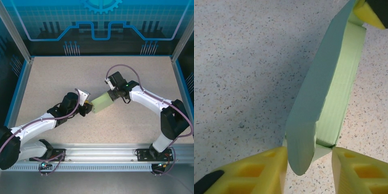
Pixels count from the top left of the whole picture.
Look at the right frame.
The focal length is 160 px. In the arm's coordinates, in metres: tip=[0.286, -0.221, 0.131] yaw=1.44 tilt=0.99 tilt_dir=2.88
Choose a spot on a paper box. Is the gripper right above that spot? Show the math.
Paper box: at (334, 97)
Going straight down, the gripper lands at: (291, 169)
Gap right in the image ≈ 0.023 m
Gap up in the image ≈ 0.047 m
Image right, in the arm's axes = (cos(yaw), sin(yaw)) = (cos(1.44), sin(1.44)) = (0.130, 0.991)
Image up, in the arm's axes = (-sin(yaw), cos(yaw)) = (-0.991, 0.130)
Move = gap right · image right + gap up · image up = 0.023 · (0.130, 0.991) + 0.047 · (-0.991, 0.130) = (-0.044, 0.029) m
Target = tip + move = (0.286, -0.221) + (-0.044, 0.029) = (0.242, -0.192) m
Length of the move = √((-0.044)² + 0.029²) = 0.053 m
Lined up (within 0.02 m)? 0.053 ≥ 0.02, so no
